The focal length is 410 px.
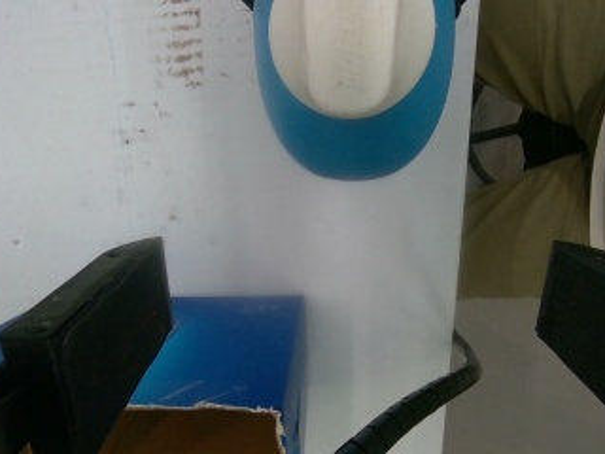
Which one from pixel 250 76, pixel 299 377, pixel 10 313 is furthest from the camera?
pixel 10 313

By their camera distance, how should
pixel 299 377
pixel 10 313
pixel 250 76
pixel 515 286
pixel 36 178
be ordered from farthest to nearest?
pixel 515 286, pixel 10 313, pixel 36 178, pixel 250 76, pixel 299 377

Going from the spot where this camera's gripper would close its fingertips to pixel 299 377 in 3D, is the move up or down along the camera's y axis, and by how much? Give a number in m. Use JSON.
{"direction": "down", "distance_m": 0.109}

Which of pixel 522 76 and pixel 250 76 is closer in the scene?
pixel 250 76

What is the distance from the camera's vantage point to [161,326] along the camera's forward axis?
0.309 ft

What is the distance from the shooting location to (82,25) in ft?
1.126

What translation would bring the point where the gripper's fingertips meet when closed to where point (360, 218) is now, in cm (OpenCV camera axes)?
(3.9, -1.5, 24.8)

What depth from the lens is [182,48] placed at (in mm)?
341

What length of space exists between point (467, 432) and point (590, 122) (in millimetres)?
972

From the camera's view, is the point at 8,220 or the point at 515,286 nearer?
the point at 8,220

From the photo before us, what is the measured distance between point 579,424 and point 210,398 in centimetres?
125.9

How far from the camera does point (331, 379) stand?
15.66 inches

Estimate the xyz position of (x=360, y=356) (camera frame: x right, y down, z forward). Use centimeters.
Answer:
(5.6, 12.4, 39.1)

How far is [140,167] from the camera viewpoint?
36.6cm

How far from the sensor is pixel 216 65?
1.123ft

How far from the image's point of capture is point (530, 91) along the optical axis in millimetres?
443

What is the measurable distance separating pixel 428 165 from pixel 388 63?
289 millimetres

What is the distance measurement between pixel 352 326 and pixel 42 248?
300 millimetres

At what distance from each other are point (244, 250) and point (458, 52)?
0.246 m

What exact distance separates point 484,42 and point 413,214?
22.4 centimetres

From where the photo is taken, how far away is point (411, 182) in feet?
1.155

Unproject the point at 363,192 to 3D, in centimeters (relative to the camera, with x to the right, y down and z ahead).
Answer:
(5.4, -3.0, 35.7)

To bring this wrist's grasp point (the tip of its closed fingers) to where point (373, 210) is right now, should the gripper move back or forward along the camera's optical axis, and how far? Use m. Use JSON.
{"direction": "forward", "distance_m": 0.246}

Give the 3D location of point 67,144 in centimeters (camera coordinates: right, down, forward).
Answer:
(-20.8, -7.3, 36.6)

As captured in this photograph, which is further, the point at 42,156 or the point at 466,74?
the point at 42,156

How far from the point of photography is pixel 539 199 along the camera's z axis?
0.442 m

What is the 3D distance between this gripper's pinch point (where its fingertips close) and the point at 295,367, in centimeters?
20.2
